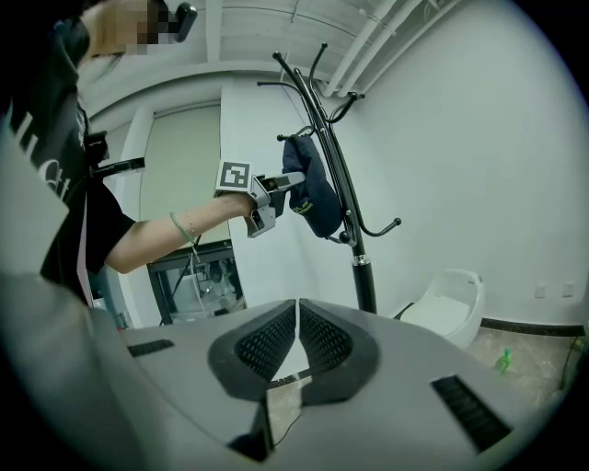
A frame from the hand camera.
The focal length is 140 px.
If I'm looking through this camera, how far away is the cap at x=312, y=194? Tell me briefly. Around 323mm.
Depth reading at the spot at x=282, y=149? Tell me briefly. Roughly 938mm.
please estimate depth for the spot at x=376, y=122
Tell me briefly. Close to 1156mm.
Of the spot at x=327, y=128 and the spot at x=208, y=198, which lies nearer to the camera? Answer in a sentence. The spot at x=327, y=128 is in front.
